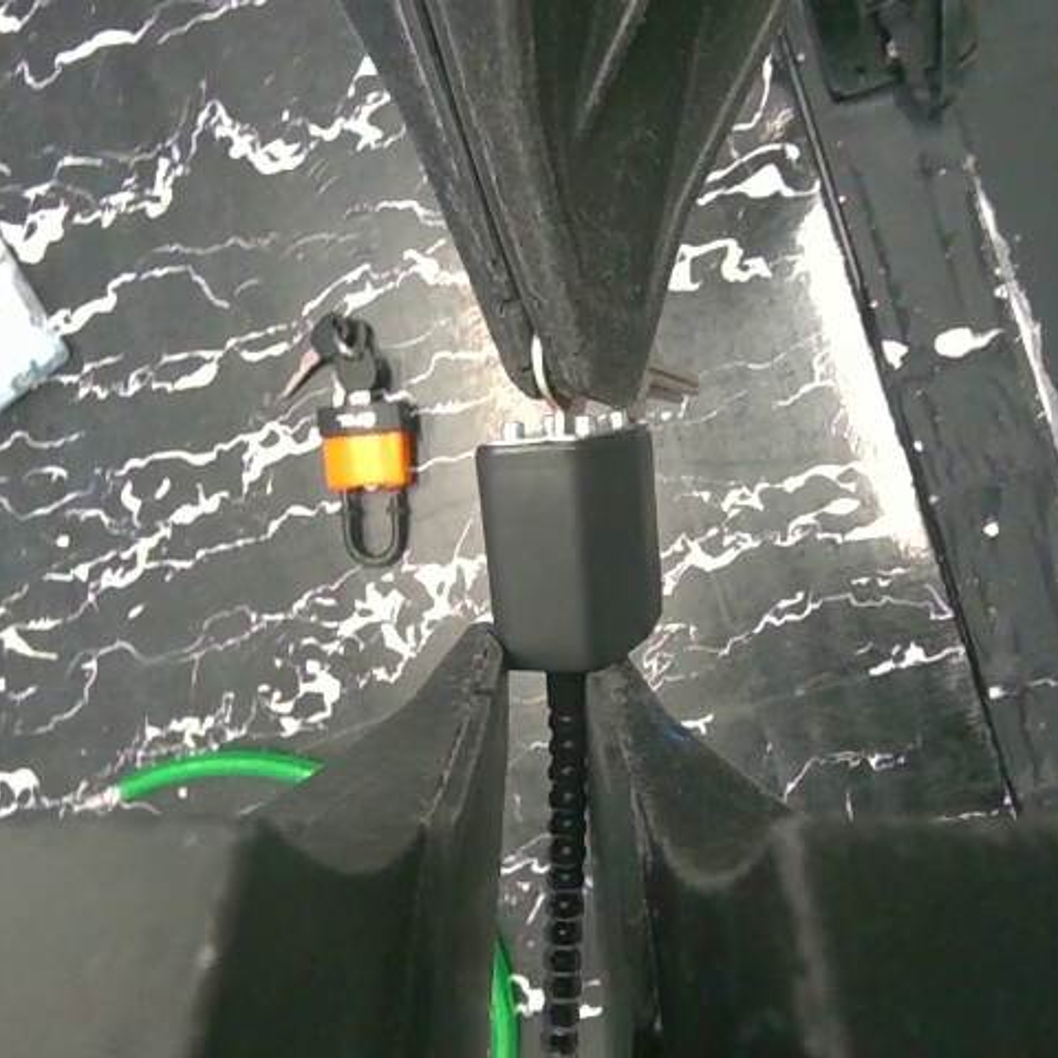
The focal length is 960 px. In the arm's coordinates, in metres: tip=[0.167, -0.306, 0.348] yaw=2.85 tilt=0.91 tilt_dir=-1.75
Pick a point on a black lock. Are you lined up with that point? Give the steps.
Black lock: at (565, 479)
Going straight down, the gripper lands at: (542, 651)
Gap right in the image ≈ 0.007 m
Gap up in the image ≈ 0.025 m
Image right, in the arm's axes = (cos(yaw), sin(yaw)) = (cos(2.85), sin(2.85)) = (-0.958, 0.287)
Image up, in the arm's axes = (-sin(yaw), cos(yaw)) = (-0.287, -0.958)
Move = gap right × image right + gap up × image up = 0.007 × (-0.958, 0.287) + 0.025 × (-0.287, -0.958) = (-0.014, -0.022) m
Goal = tip + move = (0.167, -0.306) + (-0.014, -0.022) = (0.153, -0.328) m
Length of the move = √((-0.014)² + (-0.022)²) = 0.026 m
Lined up (within 0.02 m)? 0.026 ≥ 0.02, so no
